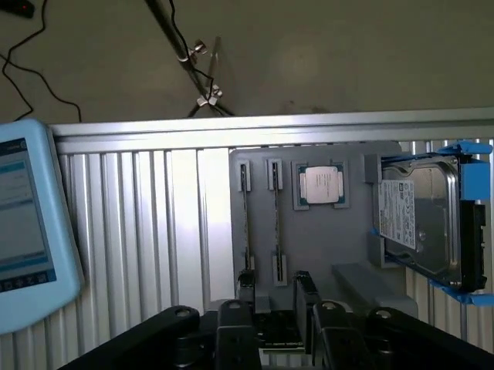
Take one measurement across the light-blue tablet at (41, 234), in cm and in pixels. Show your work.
Physical size ≈ 21.5 cm
Opposite edges: (41, 124), (41, 318)
Apparent size = 318 - 124 = 194 px
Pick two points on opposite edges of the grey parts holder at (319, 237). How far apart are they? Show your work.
Physical size ≈ 16.7 cm
Opposite edges: (232, 231), (372, 223)
Apparent size = √((372 - 232)² + (231 - 223)²) = 140 px
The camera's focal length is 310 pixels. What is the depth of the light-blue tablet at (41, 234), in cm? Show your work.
Distance = focal length · physical size / apparent size = 310 · 21.5 / 194 = 34.4 cm
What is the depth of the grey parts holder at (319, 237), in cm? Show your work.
Distance = focal length · physical size / apparent size = 310 · 16.7 / 140 = 37.0 cm
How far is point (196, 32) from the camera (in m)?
1.21
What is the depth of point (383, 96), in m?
1.22
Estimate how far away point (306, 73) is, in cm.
121.6
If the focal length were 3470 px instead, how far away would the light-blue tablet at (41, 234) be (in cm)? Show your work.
Distance = focal length · physical size / apparent size = 3470 · 21.5 / 194 = 384.6 cm
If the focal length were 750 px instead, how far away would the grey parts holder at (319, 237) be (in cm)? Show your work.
Distance = focal length · physical size / apparent size = 750 · 16.7 / 140 = 89.5 cm
